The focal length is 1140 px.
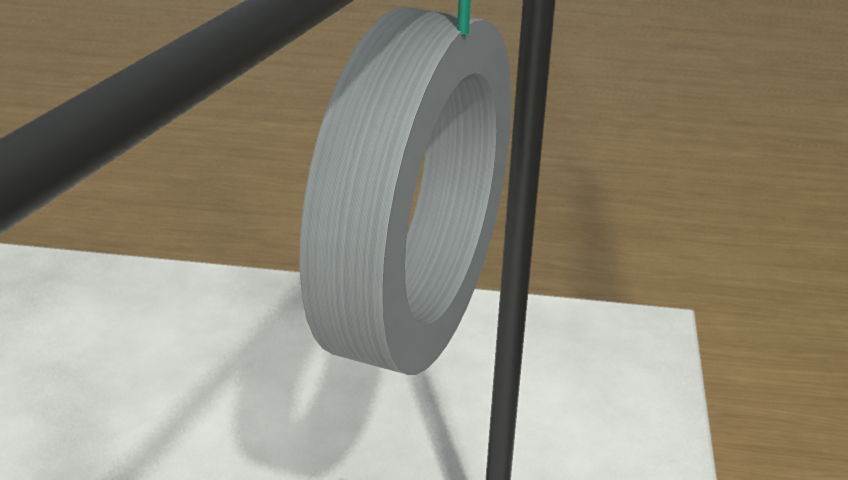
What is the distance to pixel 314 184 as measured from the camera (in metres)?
0.294

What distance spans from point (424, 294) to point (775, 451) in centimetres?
166.6

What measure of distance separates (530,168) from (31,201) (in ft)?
0.864

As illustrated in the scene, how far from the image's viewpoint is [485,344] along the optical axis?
25.94 inches

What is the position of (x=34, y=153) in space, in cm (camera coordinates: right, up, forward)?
(-5.2, 1.2, 15.2)

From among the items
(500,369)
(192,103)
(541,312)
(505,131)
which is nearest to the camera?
(192,103)

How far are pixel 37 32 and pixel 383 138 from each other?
338.6 centimetres

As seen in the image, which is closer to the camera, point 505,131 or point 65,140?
point 65,140

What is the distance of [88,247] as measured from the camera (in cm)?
237.2

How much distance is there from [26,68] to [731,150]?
1.929m

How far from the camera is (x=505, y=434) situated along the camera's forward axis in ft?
1.510

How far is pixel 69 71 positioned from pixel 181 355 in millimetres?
2721

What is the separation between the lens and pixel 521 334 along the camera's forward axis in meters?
0.437

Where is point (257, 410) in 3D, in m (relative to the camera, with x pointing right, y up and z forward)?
(-0.088, -0.090, 0.602)

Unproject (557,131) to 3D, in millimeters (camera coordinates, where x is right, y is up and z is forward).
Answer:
(344, 280, 2930)

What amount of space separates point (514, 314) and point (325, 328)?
13.1cm

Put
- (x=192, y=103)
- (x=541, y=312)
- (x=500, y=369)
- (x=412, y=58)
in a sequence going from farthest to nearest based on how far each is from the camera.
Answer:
(x=541, y=312)
(x=500, y=369)
(x=412, y=58)
(x=192, y=103)

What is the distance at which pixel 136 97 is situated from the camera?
17.0cm

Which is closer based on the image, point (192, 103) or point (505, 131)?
point (192, 103)

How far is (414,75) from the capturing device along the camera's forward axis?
0.970ft

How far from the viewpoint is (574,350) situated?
0.656 metres

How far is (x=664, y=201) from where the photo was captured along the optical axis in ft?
8.604
